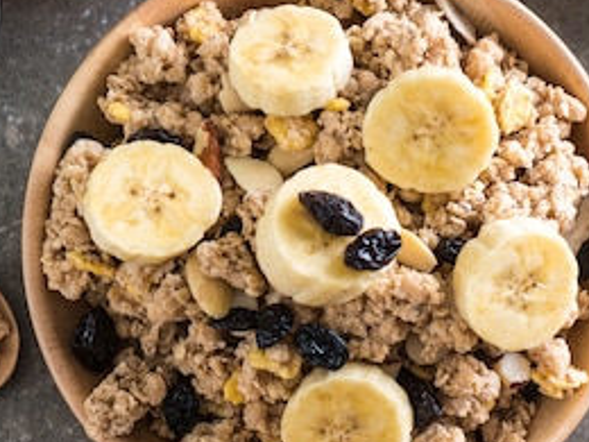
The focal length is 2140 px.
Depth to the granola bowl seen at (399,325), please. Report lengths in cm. 51.5 cm.
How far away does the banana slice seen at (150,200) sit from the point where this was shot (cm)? 50.7 cm.
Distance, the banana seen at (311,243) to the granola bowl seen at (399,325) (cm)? 3.4 cm.
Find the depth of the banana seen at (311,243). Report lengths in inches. 19.5 in.
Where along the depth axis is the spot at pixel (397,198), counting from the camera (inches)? 20.5 in.
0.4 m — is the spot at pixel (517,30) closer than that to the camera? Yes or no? No.
